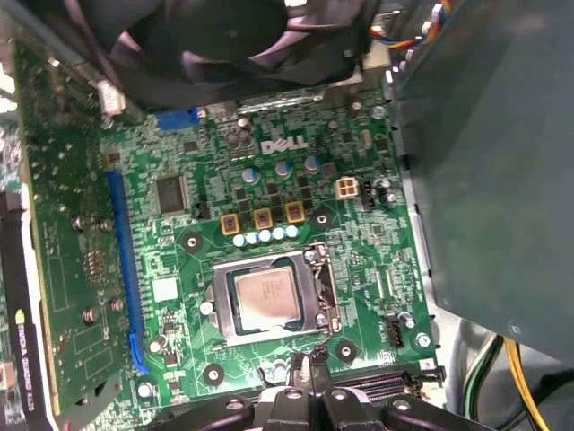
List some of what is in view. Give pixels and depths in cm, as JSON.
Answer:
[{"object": "metal-framed socket", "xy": [270, 297], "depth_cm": 19.5}, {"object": "black fan", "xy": [234, 37], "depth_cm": 11.3}]

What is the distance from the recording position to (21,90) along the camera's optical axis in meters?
0.138

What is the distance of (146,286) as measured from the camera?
0.663ft

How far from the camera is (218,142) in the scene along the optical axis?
0.208m

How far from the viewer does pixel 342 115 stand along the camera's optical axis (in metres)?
0.208

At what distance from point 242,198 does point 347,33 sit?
0.105 m

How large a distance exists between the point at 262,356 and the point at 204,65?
152mm

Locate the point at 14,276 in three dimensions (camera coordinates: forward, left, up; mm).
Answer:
(132, 102, -21)

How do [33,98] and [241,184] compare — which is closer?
[33,98]

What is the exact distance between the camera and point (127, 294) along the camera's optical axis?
0.190 metres

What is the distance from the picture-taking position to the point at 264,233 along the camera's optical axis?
196 mm

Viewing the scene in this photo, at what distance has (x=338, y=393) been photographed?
4.22 inches

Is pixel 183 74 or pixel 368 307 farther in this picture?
pixel 368 307

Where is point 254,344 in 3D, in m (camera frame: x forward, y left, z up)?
(0.200, 0.018, -0.070)

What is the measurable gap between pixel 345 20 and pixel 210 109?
0.332 feet

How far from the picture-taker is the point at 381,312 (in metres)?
0.201

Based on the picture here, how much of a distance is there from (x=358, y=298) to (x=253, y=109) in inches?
4.90
